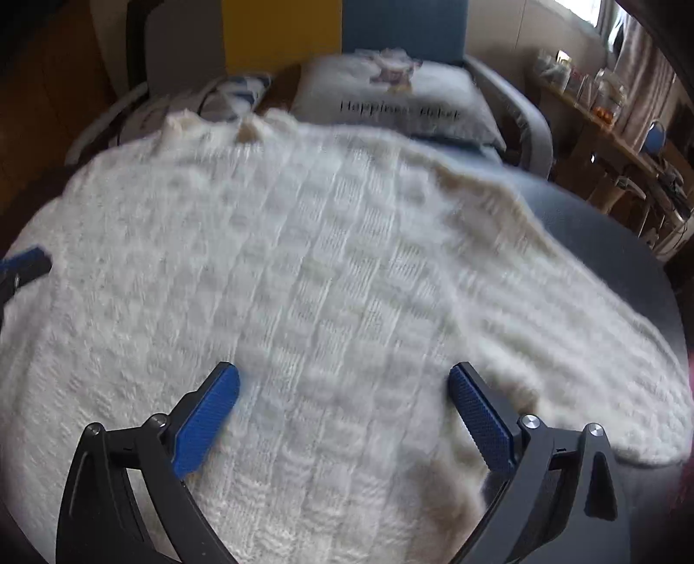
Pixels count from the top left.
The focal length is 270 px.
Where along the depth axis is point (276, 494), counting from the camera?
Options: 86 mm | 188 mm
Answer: 86 mm
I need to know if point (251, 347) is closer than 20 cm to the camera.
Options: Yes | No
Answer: Yes
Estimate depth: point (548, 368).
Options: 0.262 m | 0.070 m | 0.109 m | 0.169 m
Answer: 0.109 m
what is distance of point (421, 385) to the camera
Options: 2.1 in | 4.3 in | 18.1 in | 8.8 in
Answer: 4.3 in
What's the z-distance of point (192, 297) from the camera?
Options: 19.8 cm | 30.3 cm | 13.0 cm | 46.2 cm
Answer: 13.0 cm
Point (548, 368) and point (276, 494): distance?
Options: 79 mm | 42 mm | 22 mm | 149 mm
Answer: 149 mm
